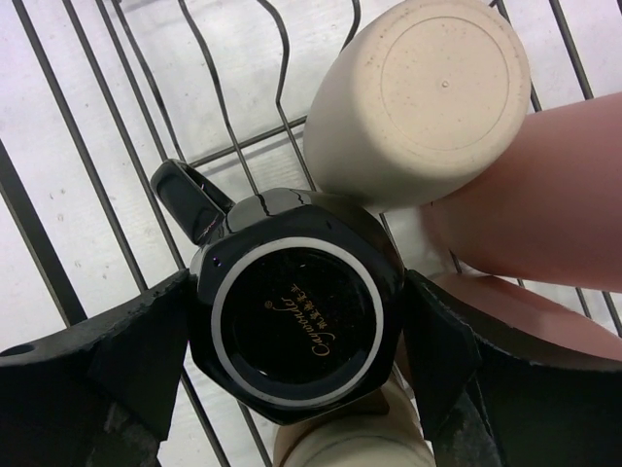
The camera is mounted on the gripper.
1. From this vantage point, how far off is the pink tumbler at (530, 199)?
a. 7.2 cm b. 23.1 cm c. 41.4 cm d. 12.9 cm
d.
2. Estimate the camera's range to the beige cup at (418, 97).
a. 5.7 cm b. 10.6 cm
b.
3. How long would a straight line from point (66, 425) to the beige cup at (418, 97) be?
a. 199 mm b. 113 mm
b.
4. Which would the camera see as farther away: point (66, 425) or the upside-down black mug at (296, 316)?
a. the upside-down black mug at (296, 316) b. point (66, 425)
a.
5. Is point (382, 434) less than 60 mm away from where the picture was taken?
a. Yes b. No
b.
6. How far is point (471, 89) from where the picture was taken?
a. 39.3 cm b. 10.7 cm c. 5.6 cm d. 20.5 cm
b.
